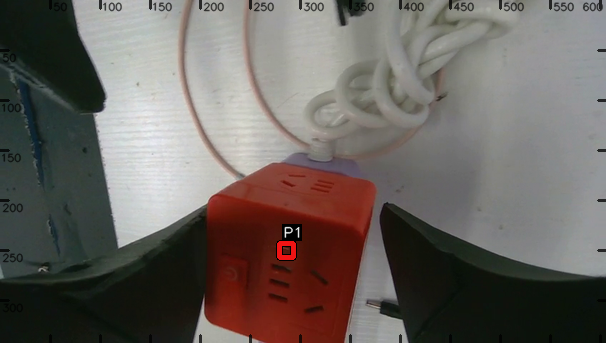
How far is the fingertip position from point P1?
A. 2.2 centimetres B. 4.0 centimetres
B
